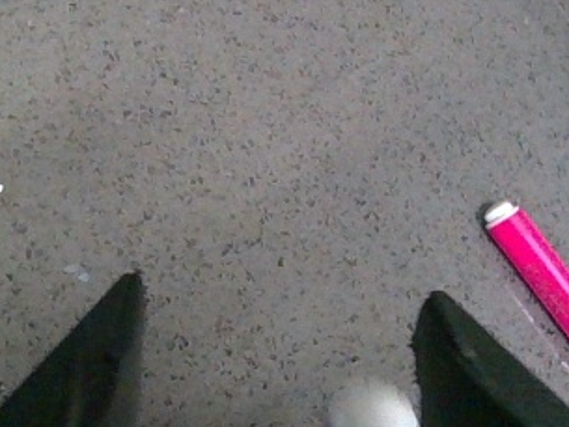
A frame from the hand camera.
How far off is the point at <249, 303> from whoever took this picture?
0.255 metres
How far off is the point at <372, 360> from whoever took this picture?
0.262 metres
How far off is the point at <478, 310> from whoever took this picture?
0.285 metres
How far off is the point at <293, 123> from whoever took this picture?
0.289 metres
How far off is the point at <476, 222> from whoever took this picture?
0.301 metres
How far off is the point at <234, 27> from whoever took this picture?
0.296 metres
